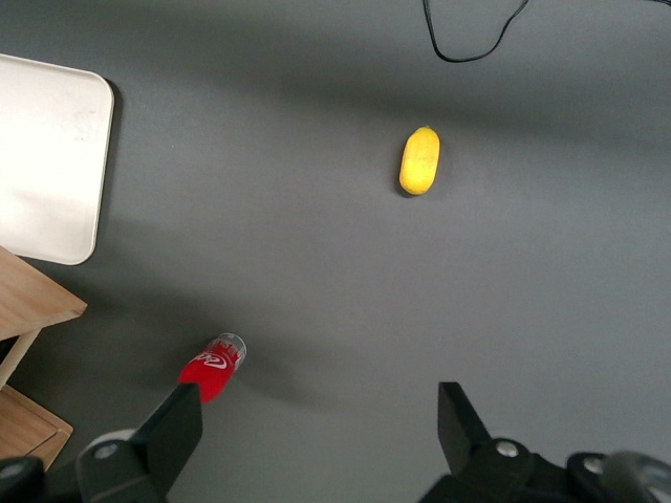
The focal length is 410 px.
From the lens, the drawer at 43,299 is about 40.8 cm away.
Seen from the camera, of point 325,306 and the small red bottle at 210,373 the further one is point 325,306.
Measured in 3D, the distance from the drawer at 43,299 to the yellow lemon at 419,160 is 44.9 cm.
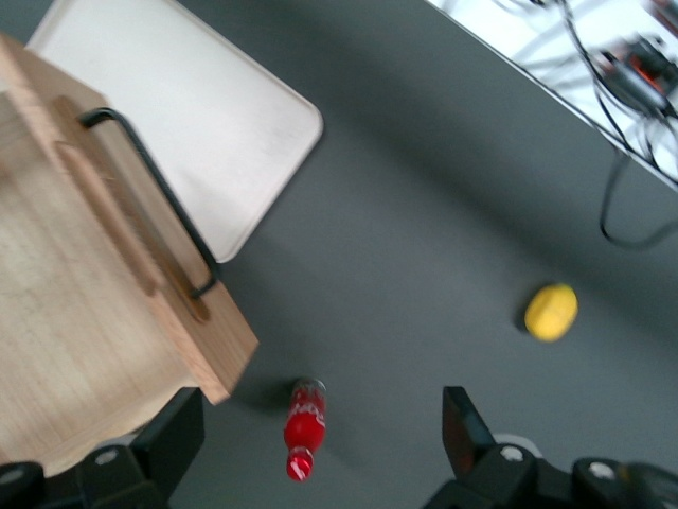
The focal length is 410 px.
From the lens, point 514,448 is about 9.6 cm away.
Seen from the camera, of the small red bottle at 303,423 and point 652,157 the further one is point 652,157.
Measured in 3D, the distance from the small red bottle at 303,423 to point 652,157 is 62.9 cm.
